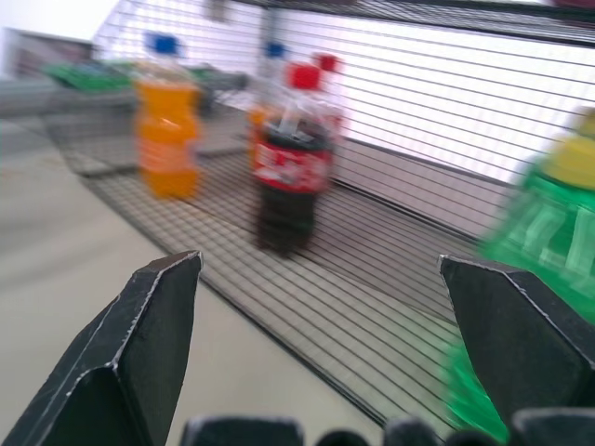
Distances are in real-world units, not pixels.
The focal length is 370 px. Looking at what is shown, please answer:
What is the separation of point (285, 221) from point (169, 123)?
6.18 inches

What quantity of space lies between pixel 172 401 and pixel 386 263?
0.293 metres

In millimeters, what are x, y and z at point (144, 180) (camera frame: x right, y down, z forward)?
(-177, -50, 433)

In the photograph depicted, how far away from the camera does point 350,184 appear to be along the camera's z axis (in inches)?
19.42

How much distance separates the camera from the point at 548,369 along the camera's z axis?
0.064 meters

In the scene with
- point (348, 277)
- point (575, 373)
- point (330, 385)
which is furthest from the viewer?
point (348, 277)

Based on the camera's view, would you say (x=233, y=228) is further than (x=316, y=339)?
Yes

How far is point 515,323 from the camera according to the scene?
0.237ft

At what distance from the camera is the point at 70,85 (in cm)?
49.7

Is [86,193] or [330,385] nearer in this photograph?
[330,385]

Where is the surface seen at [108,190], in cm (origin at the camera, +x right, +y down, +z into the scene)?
(-20.5, -3.5, 40.1)

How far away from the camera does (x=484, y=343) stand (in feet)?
0.268

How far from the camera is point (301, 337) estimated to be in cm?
25.2

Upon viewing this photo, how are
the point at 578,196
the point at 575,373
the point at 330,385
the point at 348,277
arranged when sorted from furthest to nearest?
the point at 348,277, the point at 330,385, the point at 578,196, the point at 575,373

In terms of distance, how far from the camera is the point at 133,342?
0.062 metres

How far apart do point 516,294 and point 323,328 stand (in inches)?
7.93

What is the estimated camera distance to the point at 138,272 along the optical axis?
7.7 centimetres

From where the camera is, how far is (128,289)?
0.236ft

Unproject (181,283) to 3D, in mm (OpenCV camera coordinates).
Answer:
(-26, 14, 85)

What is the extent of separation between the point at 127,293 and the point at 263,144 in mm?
238

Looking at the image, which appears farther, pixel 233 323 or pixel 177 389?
pixel 233 323

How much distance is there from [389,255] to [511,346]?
0.952 feet

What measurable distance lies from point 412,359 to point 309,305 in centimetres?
8.3
